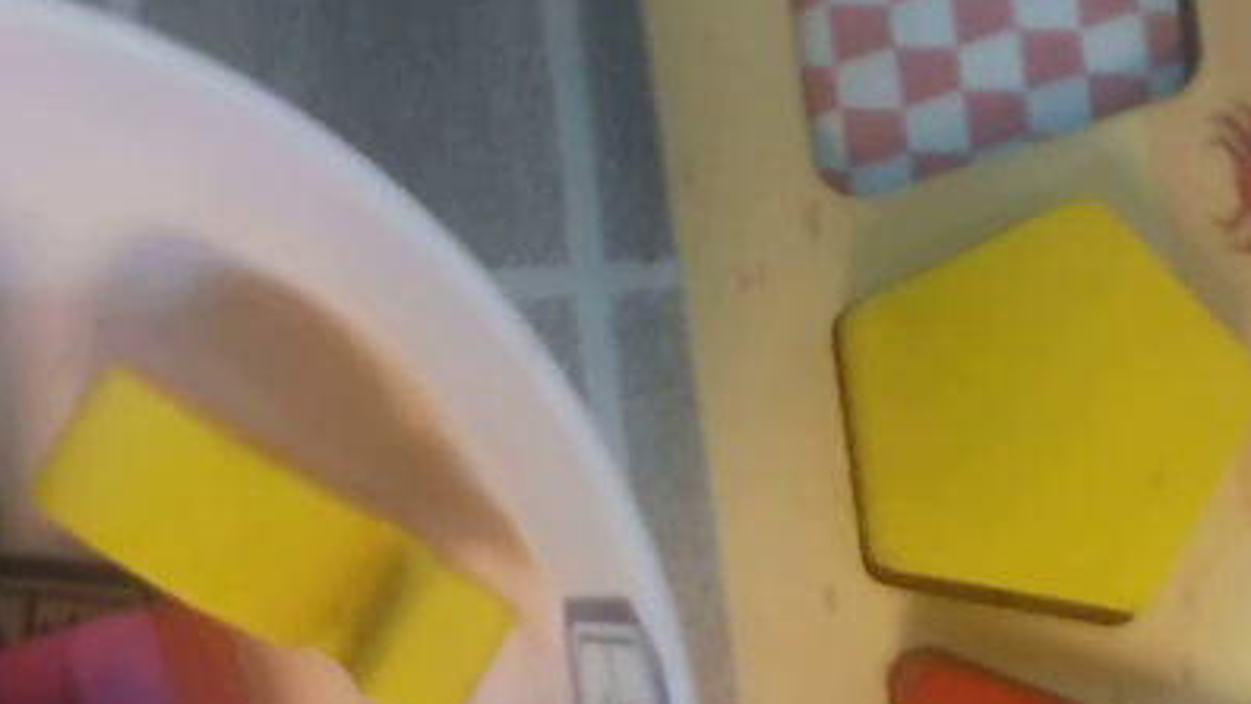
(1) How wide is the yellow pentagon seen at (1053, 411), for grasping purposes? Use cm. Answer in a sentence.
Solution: The yellow pentagon seen at (1053, 411) has a width of 3.6 cm.
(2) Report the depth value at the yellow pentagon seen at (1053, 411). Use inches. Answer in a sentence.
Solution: In this image, the depth of the yellow pentagon seen at (1053, 411) is roughly 6.5 in.
